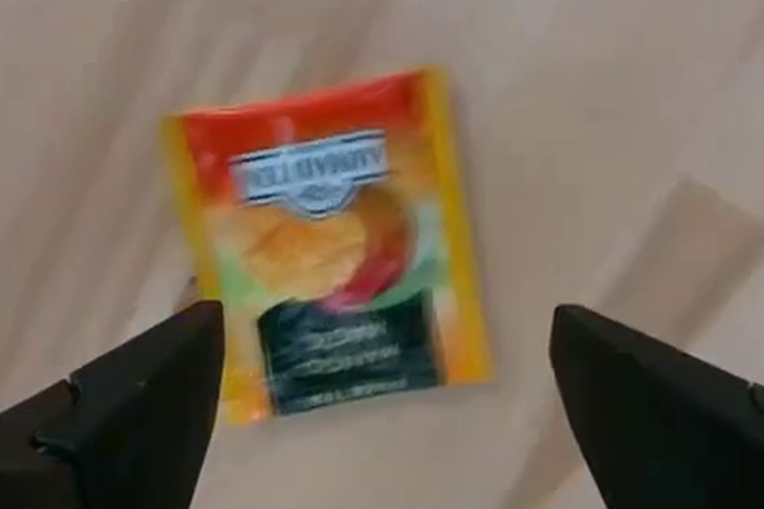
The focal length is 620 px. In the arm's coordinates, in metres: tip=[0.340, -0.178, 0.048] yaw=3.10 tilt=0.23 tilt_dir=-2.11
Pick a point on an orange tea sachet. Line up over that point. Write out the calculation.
Orange tea sachet: pixel (326, 243)
Spot straight below the gripper: (372, 285)
Offset right in the image ≈ -0.011 m
Offset up in the image ≈ 0.011 m
Image right, in the arm's axes = (cos(yaw), sin(yaw)) = (cos(3.10), sin(3.10)) = (-0.999, 0.042)
Image up, in the arm's axes = (-sin(yaw), cos(yaw)) = (-0.042, -0.999)
Move = offset right × image right + offset up × image up = -0.011 × (-0.999, 0.042) + 0.011 × (-0.042, -0.999) = (0.011, -0.011) m
Target = tip + move = (0.340, -0.178) + (0.011, -0.011) = (0.351, -0.189) m
Length of the move = √(0.011² + (-0.011)²) = 0.016 m
Already lined up (within 0.02 m)? 0.016 < 0.02, so yes
